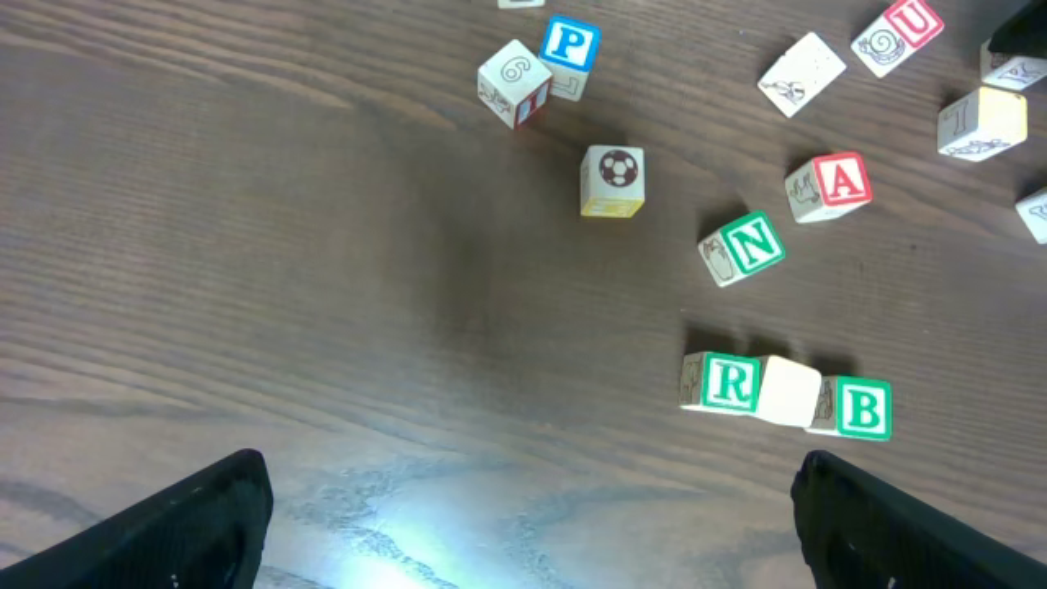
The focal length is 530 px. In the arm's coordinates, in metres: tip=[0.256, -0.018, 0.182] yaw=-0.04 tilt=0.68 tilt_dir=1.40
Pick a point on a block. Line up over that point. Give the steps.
Block: at (805, 71)
Going straight down, the gripper lands at: (486, 434)
Offset right in the image ≈ 0.178 m
Offset up in the image ≈ 0.206 m
Image right, in the arm's axes = (cos(yaw), sin(yaw)) = (cos(-0.04), sin(-0.04)) = (0.999, -0.040)
Image up, in the arm's axes = (-sin(yaw), cos(yaw)) = (0.040, 0.999)
Move = offset right · image right + offset up · image up = 0.178 · (0.999, -0.040) + 0.206 · (0.040, 0.999) = (0.186, 0.199) m
Target = tip + move = (0.256, -0.018) + (0.186, 0.199) = (0.442, 0.181) m
Distance to move = √(0.186² + 0.199²) = 0.272 m
Lined up to begin with (within 0.02 m)? 0.272 ≥ 0.02, so no
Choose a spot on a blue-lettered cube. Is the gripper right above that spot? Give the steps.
Blue-lettered cube: at (573, 38)
Going straight down, the gripper lands at: (486, 434)
Offset right in the image ≈ 0.041 m
Offset up in the image ≈ 0.216 m
Image right, in the arm's axes = (cos(yaw), sin(yaw)) = (cos(-0.04), sin(-0.04)) = (0.999, -0.040)
Image up, in the arm's axes = (-sin(yaw), cos(yaw)) = (0.040, 0.999)
Move = offset right · image right + offset up · image up = 0.041 · (0.999, -0.040) + 0.216 · (0.040, 0.999) = (0.050, 0.214) m
Target = tip + move = (0.256, -0.018) + (0.050, 0.214) = (0.306, 0.196) m
Distance to move = √(0.050² + 0.214²) = 0.220 m
Lined up (within 0.02 m)? 0.220 ≥ 0.02, so no
